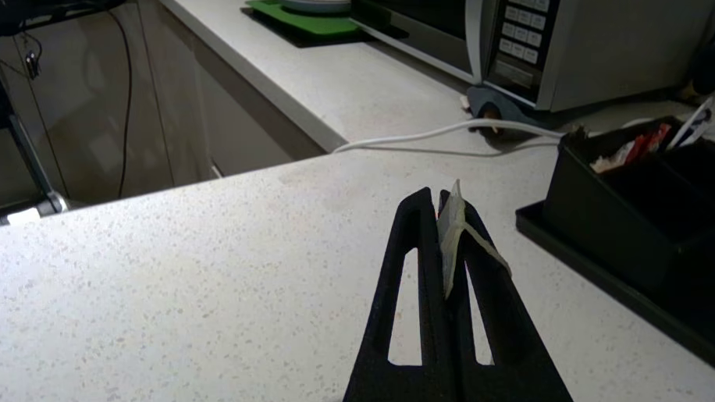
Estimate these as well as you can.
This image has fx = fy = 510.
Point (573, 338) lies at roughly 13.8 inches from the camera.
Point (251, 321) lies at roughly 14.2 inches from the camera.
Point (239, 74) lies at roughly 38.9 inches from the camera.
Point (240, 72) lies at roughly 36.4 inches from the camera.
